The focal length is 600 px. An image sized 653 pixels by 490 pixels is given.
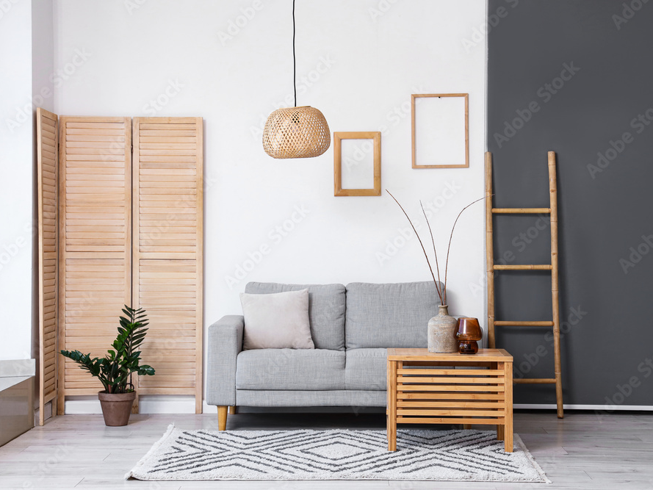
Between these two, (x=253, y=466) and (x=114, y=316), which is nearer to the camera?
(x=253, y=466)

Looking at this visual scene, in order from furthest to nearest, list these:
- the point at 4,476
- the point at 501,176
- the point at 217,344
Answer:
the point at 501,176 → the point at 217,344 → the point at 4,476

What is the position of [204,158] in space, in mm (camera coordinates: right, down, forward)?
(-835, -594, 4098)

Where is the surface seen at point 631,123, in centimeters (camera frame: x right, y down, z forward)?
(204, -81, 396)

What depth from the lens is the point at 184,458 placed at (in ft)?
9.84

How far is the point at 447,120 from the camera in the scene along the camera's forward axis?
4.08m

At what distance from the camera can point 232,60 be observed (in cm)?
412

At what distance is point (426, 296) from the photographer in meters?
3.87

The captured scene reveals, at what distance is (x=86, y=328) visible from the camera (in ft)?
13.0

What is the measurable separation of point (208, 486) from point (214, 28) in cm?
296

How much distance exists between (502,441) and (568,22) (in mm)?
2761

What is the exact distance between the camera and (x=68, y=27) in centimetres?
409

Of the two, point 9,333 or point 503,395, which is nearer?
point 503,395

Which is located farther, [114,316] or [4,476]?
[114,316]

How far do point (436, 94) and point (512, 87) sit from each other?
0.51 m

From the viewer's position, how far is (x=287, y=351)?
3.48 metres

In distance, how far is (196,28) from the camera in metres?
4.11

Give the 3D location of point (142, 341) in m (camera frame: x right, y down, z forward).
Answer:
(-1.22, 0.64, 3.98)

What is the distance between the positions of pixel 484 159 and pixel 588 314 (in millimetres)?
1244

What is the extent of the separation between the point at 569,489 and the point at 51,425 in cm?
295

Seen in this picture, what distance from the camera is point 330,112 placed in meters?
4.12

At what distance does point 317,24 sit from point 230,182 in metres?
1.24

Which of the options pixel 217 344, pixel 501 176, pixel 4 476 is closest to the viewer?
pixel 4 476
